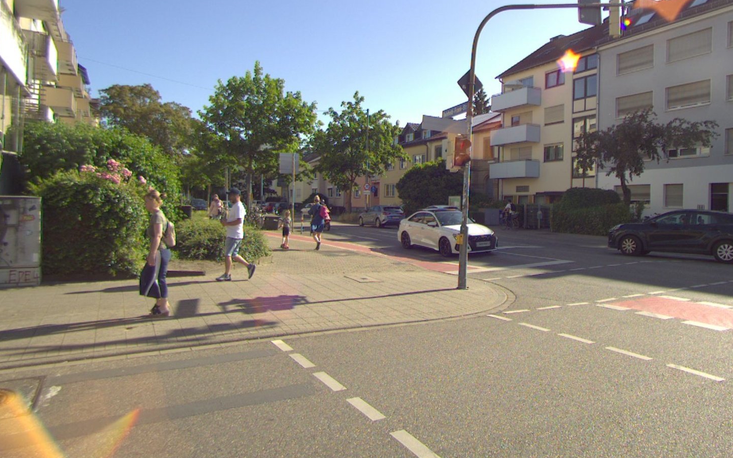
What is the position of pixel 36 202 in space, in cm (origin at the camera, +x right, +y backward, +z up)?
(-548, -864, 44)

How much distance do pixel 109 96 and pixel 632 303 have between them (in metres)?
67.0

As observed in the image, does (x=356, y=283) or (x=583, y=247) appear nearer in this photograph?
(x=356, y=283)

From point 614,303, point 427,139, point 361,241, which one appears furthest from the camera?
point 427,139

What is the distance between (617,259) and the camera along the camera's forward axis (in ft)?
42.8

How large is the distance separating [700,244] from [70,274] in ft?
52.6

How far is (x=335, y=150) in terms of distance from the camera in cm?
3892

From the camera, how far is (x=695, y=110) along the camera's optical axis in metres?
27.1

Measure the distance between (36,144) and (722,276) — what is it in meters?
14.1

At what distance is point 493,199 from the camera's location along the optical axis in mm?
39013

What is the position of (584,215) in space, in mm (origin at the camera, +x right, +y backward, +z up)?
(11524, -25579, 684)

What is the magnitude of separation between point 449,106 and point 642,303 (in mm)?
5026

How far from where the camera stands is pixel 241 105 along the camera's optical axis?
30.7 metres

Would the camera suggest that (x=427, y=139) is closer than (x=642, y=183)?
No

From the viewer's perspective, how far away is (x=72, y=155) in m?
10.00

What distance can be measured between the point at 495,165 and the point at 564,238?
19504mm

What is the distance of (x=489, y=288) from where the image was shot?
934 cm

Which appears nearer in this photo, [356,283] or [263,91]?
[356,283]

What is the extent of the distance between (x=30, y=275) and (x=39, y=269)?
1.06 feet

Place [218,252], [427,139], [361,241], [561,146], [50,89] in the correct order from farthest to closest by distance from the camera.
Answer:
[427,139] > [561,146] > [50,89] > [361,241] > [218,252]

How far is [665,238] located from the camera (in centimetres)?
1483

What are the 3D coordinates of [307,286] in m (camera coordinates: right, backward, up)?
(-1.02, -8.88, -0.97)

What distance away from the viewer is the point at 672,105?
92.8 feet
